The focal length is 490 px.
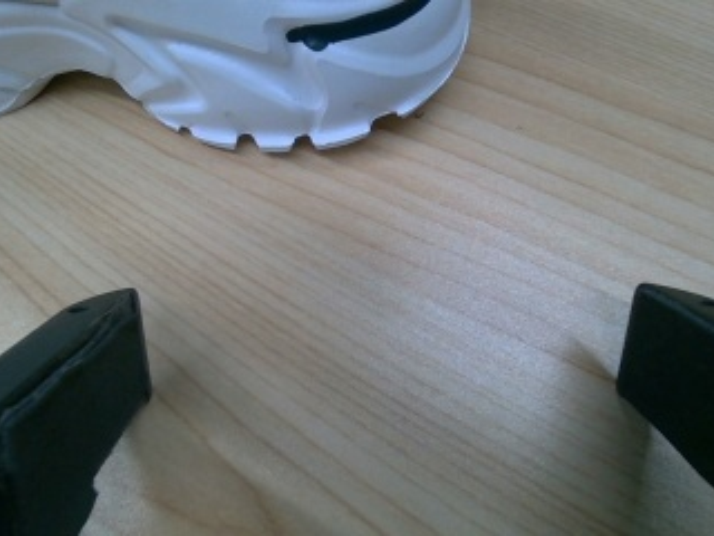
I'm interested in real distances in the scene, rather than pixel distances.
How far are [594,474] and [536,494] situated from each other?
12mm

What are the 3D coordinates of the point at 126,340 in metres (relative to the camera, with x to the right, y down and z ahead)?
(-0.036, 0.011, 0.075)

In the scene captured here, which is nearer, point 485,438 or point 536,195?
point 485,438

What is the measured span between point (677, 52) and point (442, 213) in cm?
9.1

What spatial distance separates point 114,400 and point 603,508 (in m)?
0.09

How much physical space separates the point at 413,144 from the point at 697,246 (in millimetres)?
70

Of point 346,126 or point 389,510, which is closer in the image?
point 389,510

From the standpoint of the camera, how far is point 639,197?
0.389 ft

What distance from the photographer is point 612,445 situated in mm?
93

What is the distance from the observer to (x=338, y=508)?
0.285 ft

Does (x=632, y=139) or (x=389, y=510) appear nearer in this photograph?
(x=389, y=510)

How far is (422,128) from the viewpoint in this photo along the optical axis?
0.13 metres

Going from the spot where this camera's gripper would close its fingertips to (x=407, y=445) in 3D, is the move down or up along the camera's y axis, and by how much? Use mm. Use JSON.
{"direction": "down", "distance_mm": 27}

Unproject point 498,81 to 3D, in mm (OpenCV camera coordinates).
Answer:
(39, -51, 135)

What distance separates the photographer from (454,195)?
0.386ft

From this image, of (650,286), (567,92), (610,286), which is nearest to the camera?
(650,286)

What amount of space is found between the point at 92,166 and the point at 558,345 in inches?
4.61

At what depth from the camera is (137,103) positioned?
0.13 metres

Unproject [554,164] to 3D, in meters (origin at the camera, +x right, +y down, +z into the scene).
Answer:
(0.049, -0.026, 0.122)

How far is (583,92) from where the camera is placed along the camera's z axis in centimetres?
13.4

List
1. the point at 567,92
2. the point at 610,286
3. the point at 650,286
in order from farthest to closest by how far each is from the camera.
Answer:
the point at 567,92 → the point at 610,286 → the point at 650,286

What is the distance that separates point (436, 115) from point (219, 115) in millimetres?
56

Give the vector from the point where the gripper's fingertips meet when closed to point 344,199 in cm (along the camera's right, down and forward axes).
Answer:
(-0.8, -2.3, 0.4)

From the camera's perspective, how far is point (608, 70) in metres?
0.14

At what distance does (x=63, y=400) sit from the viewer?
0.195 ft

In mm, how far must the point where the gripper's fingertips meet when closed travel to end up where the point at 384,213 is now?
20

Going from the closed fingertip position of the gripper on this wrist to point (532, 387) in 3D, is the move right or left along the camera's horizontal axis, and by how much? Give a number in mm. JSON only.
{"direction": "right", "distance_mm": 30}
